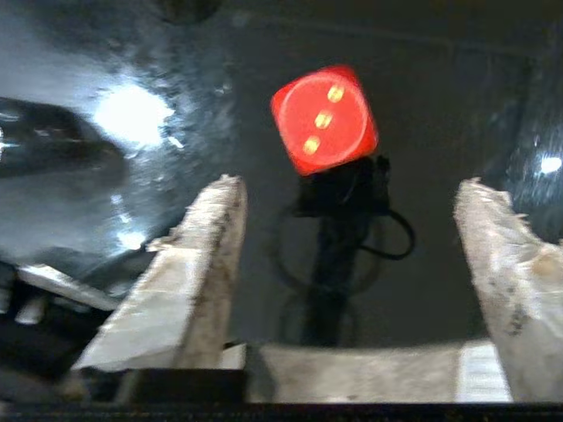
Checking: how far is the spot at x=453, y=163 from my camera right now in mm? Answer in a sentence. I'd estimate 249 mm.
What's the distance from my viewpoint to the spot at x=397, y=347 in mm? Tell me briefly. 269 mm or so.
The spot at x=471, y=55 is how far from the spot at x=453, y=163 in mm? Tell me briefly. Estimated: 72 mm.
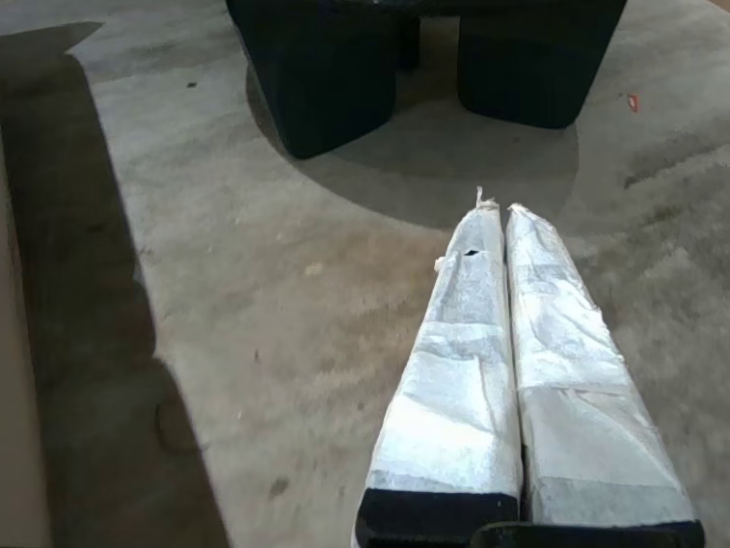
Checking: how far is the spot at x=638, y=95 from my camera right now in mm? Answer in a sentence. I'd estimate 1275 mm.
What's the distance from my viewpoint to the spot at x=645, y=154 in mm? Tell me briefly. 1141 mm or so.
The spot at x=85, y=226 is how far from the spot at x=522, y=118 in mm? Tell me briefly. Estimated: 813 mm.
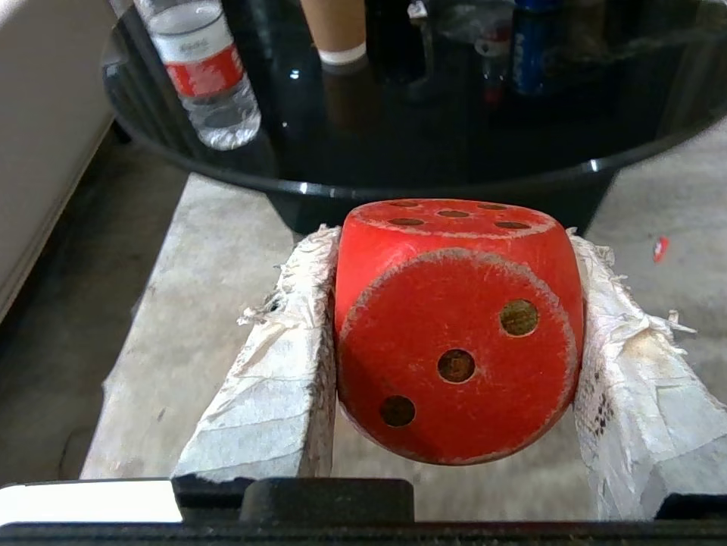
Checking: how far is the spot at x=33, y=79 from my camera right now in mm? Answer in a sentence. I'd estimate 923 mm.
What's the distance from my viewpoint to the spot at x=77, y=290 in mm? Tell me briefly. 1042 mm or so.
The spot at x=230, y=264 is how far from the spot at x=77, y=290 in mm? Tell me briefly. Estimated: 317 mm.
